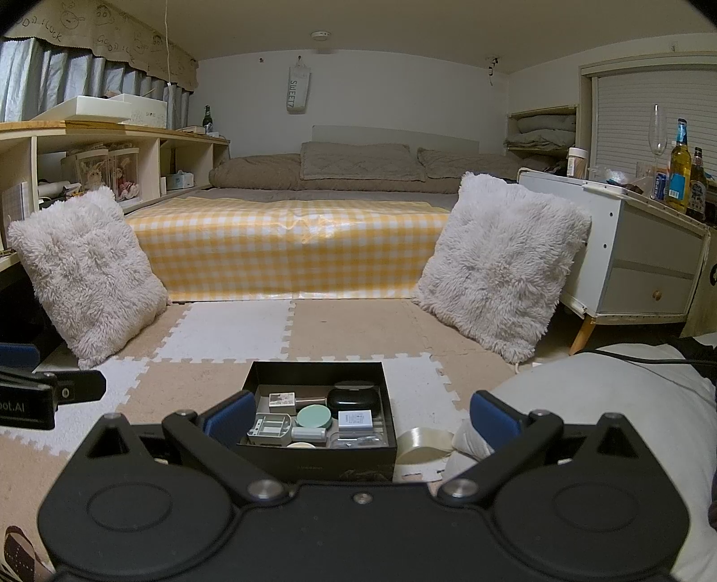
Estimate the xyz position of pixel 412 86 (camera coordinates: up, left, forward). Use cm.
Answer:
(151.8, -30.6, 187.8)

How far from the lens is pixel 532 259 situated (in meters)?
0.589

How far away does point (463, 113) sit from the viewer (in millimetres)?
1989

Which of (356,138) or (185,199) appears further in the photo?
(356,138)

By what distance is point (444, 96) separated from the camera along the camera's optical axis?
1.926m

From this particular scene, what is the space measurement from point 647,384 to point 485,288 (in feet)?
1.320

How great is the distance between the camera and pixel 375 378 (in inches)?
19.88

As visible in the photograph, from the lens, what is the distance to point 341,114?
6.330 feet

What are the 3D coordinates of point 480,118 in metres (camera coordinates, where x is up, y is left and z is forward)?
(1.378, -0.813, 2.013)

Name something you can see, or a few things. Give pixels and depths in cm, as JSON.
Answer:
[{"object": "tape roll", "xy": [421, 443], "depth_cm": 39.2}, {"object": "grey divided tray", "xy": [270, 429], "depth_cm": 42.7}, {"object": "black open box", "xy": [318, 464], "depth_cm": 34.3}, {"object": "white cabinet", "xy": [637, 264], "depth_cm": 50.6}, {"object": "mint round lid", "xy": [314, 417], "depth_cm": 45.4}, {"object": "black oval case", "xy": [352, 397], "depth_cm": 47.7}]

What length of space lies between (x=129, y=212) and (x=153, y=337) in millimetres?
527

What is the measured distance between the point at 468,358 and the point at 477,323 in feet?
0.279

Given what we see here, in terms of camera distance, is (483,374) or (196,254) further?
(196,254)

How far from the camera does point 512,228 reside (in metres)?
0.616

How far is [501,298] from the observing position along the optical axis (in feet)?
2.080

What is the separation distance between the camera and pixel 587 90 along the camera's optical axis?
1.195 meters

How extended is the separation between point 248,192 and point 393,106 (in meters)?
1.135
